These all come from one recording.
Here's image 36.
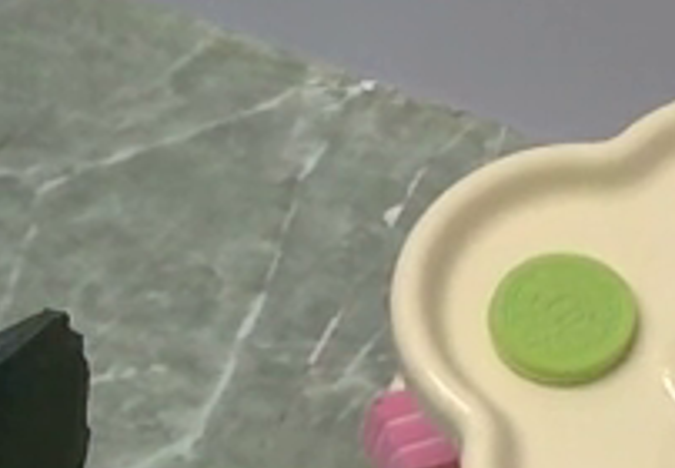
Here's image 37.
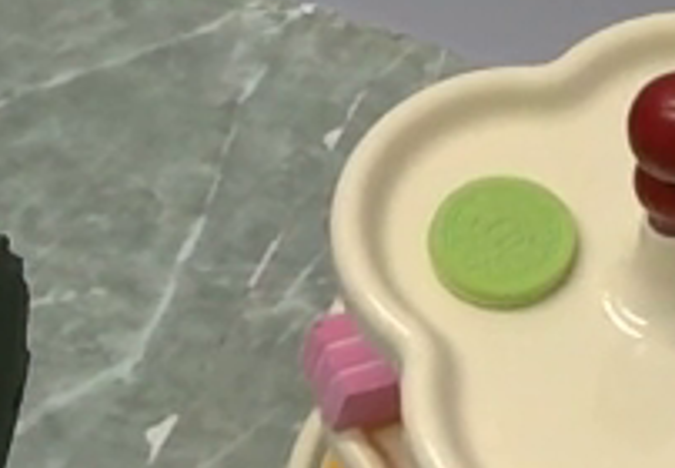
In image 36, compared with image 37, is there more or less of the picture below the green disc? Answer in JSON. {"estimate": "less"}
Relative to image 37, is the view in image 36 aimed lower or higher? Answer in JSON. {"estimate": "higher"}
